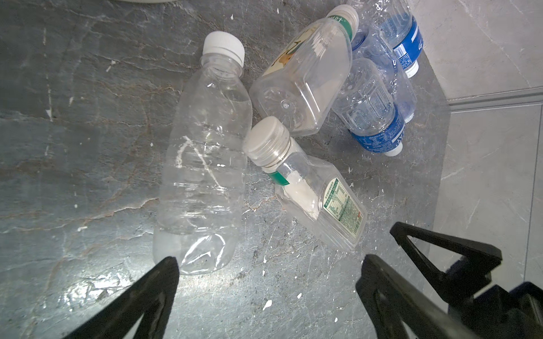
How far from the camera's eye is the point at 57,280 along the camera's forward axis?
11.8cm

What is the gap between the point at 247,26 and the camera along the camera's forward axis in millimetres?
182

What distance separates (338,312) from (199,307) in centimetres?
24.4

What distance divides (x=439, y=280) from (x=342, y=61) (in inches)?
8.78

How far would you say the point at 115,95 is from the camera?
0.423ft

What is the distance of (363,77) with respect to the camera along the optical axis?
207 millimetres

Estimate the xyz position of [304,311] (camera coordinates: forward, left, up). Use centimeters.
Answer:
(25.6, -4.4, -19.0)

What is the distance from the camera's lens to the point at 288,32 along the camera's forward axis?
0.693ft

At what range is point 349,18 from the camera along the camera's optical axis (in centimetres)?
21.0

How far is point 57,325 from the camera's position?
0.120 metres

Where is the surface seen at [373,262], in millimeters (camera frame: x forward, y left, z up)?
(86, -46, -43)

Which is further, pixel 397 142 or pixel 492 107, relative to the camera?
pixel 492 107

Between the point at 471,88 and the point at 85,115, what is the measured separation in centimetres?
88.3

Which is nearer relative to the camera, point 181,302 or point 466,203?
point 181,302

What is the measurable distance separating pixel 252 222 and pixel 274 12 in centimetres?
20.7

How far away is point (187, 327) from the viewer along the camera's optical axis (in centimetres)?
16.6

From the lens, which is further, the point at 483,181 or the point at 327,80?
the point at 483,181

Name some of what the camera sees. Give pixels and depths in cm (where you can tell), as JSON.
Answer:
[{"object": "small green-labelled bottle", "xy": [317, 199], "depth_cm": 17.4}, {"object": "round clear bottle", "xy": [202, 164]}, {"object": "square bottle", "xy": [303, 82], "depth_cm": 15.2}, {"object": "dark stone floor", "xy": [73, 132], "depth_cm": 11.8}]
